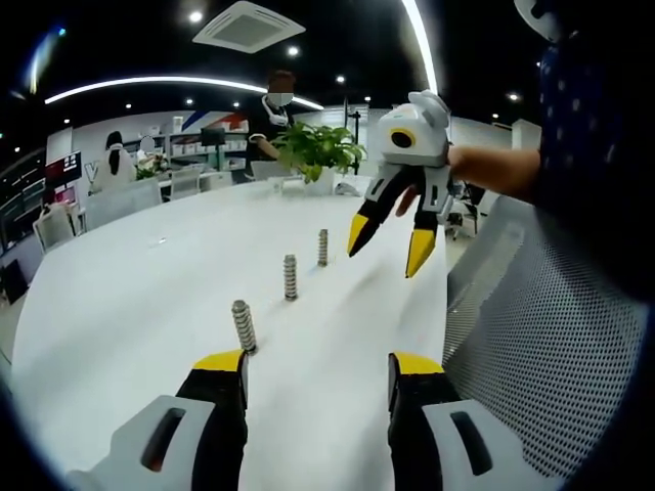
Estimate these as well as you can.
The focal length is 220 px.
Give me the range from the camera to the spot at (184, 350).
6.8 inches
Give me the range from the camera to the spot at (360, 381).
6.4 inches
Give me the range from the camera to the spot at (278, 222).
21.7 inches
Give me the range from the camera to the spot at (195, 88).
117.5 inches
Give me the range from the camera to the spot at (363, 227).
9.4 inches
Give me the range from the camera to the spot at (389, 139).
8.1 inches
